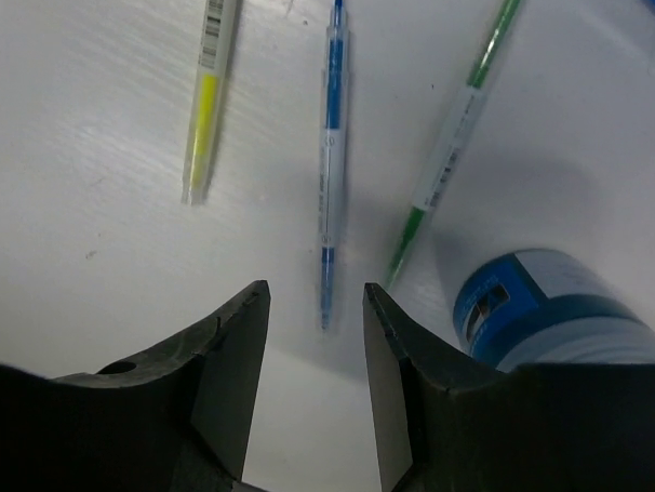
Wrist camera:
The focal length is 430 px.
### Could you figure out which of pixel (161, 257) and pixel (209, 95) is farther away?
Pixel (161, 257).

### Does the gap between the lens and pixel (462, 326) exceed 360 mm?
No.

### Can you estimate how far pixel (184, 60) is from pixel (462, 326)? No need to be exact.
155 mm.

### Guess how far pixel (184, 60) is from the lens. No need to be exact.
154 mm.

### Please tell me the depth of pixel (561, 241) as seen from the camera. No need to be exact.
179 mm.

